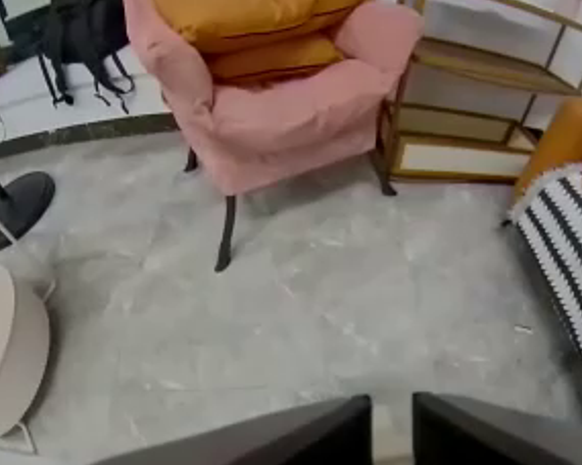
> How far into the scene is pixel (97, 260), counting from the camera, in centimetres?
From the lens, pixel (97, 260) is about 97.7 cm away.
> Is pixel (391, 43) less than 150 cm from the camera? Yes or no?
Yes.
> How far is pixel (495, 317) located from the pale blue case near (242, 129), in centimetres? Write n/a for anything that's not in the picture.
n/a
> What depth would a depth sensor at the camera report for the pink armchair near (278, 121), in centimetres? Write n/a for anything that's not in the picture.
From the viewpoint of this photo, the pink armchair near (278, 121) is 63.7 cm away.
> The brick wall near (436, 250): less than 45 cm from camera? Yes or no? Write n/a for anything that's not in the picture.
n/a
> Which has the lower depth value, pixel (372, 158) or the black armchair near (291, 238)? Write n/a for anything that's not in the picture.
n/a
